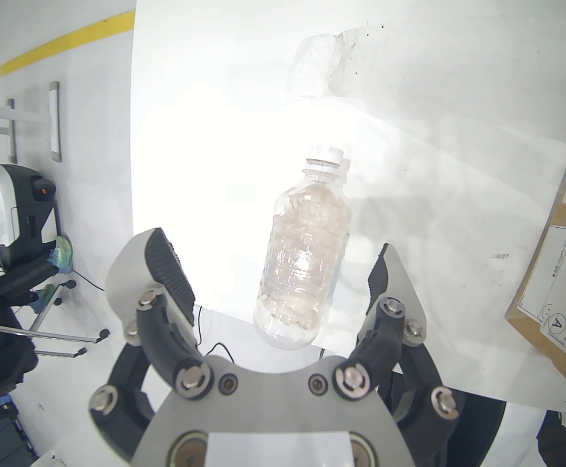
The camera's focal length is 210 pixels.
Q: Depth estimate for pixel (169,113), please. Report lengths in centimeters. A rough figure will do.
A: I'd say 25cm.
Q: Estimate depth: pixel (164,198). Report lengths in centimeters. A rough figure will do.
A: Around 27cm.
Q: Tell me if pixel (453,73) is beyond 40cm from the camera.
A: no
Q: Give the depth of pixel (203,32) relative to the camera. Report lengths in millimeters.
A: About 212mm from the camera.
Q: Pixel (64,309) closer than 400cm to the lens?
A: yes
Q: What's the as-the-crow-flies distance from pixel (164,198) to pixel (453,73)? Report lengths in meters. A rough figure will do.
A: ~0.32m
